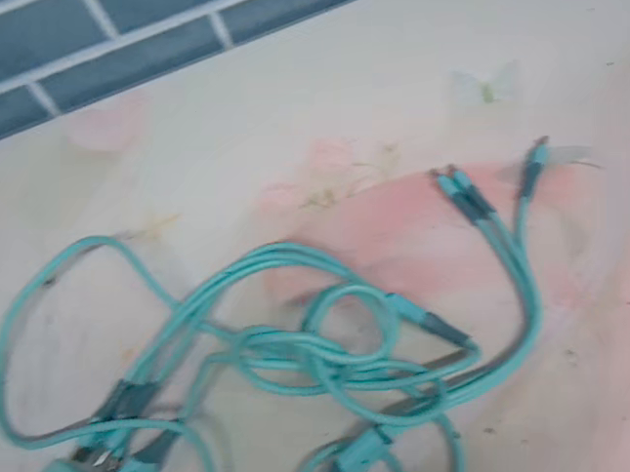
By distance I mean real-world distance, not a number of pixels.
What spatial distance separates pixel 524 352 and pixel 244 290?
0.15 m

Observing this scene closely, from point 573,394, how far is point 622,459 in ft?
0.11

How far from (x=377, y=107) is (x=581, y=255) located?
154 millimetres

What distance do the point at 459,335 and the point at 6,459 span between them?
0.714 feet

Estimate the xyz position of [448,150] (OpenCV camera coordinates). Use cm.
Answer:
(7.4, -4.1, 36.0)

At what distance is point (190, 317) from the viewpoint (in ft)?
1.12

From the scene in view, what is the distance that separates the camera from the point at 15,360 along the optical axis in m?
0.37

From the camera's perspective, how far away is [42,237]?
419 mm

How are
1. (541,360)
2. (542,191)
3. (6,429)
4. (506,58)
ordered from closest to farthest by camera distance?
(541,360) → (542,191) → (6,429) → (506,58)

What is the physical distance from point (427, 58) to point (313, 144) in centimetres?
8.6

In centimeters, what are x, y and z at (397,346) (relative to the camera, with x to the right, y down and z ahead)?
(3.9, 4.9, 30.0)

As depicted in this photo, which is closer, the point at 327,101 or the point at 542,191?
the point at 542,191

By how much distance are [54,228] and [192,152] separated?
0.09m

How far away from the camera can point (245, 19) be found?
19.69 inches

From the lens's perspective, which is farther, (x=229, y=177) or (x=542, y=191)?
(x=229, y=177)

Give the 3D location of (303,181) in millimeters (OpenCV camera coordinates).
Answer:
(-2, -24, 381)

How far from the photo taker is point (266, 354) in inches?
12.65

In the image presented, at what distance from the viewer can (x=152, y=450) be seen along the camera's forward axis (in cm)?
29.7

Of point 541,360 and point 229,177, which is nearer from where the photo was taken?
point 541,360

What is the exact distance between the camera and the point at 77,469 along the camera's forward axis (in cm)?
30.7

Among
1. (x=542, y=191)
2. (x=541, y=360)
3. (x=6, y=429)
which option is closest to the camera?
(x=541, y=360)

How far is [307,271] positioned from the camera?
0.34 m

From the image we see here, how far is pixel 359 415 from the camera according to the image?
0.934ft
